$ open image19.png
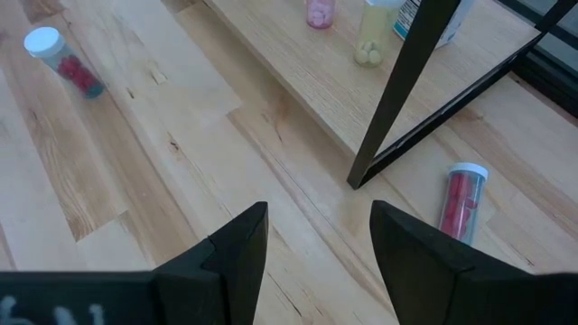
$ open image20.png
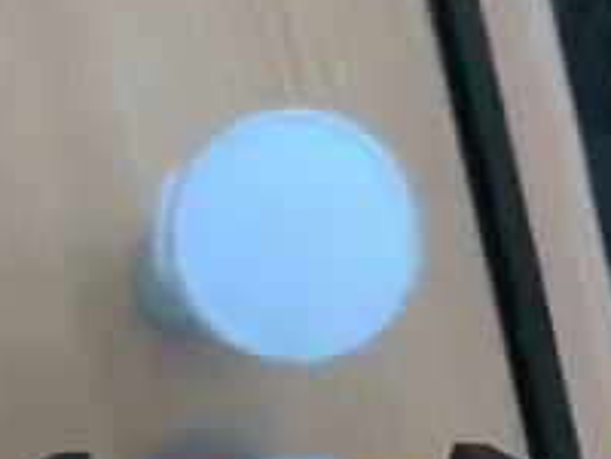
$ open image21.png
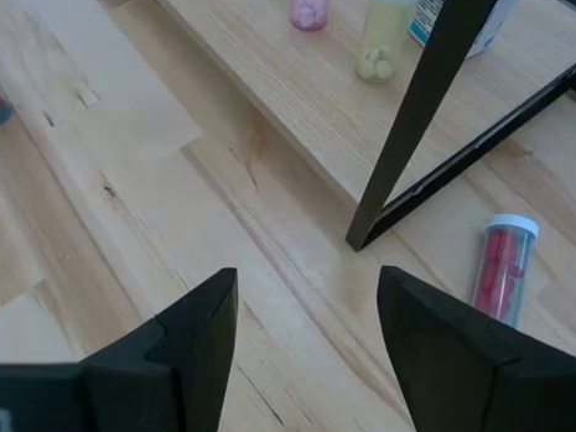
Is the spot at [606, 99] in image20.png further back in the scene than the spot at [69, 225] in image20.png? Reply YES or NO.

YES

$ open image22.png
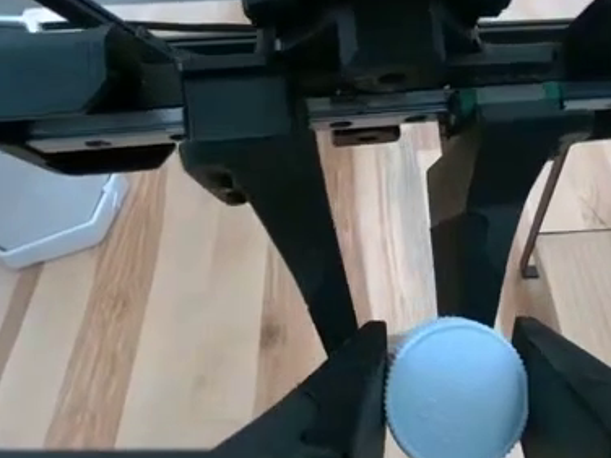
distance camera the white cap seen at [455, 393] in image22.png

The white cap seen at [455, 393] in image22.png is at a depth of 0.086 m.

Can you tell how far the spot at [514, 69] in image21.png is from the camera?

Relative to the camera, the spot at [514, 69] in image21.png sits at a depth of 0.238 m.

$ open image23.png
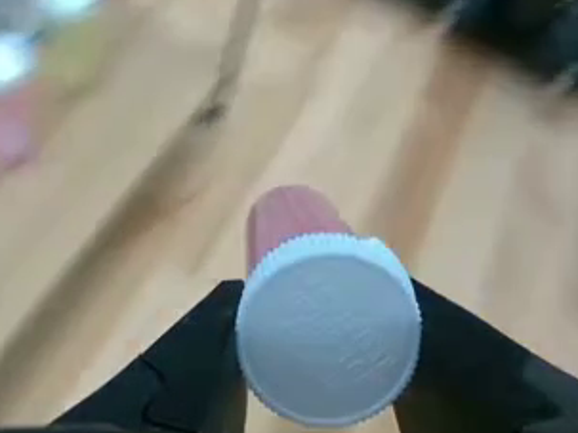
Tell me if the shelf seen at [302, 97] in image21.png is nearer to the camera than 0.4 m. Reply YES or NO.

YES

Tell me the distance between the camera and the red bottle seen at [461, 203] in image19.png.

The red bottle seen at [461, 203] in image19.png lies at roughly 0.218 m from the camera.

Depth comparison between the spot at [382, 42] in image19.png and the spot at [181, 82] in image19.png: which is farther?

As for the spot at [382, 42] in image19.png and the spot at [181, 82] in image19.png, the farther away is the spot at [181, 82] in image19.png.

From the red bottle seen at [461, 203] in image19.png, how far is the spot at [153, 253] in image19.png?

A string stretched from the red bottle seen at [461, 203] in image19.png to the spot at [153, 253] in image19.png would measure 0.236 m.

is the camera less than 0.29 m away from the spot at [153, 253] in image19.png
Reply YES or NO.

YES

